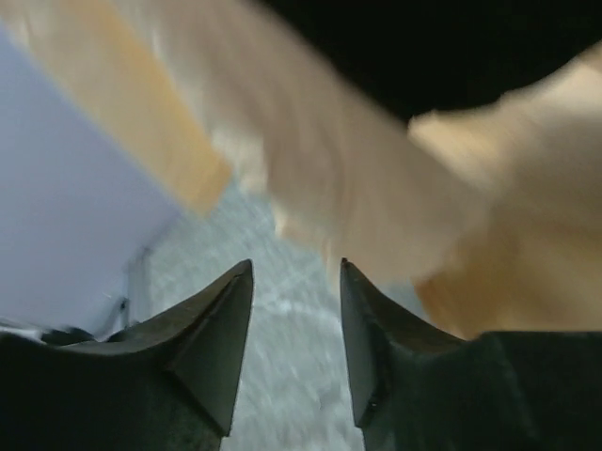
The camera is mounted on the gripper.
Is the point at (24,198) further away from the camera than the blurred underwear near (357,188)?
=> Yes
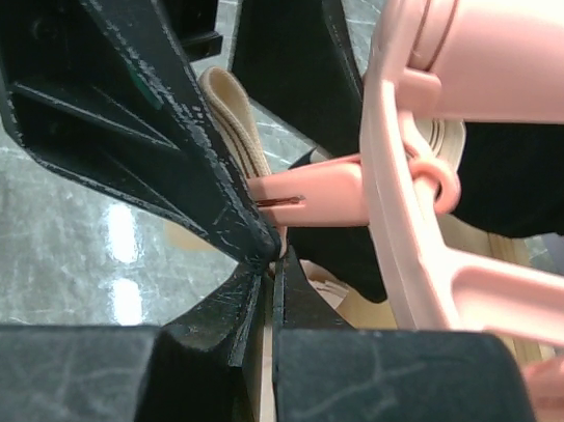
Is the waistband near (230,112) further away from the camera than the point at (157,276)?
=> No
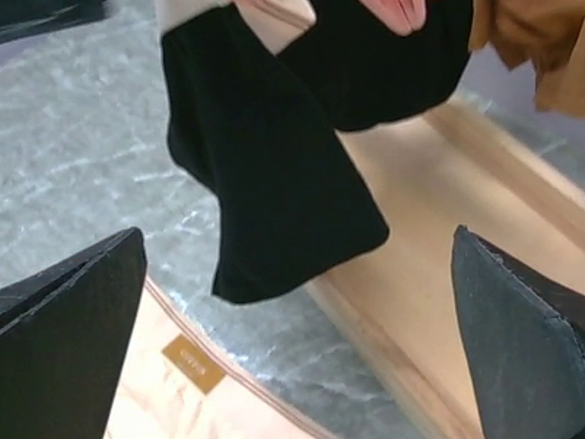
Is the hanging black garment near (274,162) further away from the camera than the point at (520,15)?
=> No
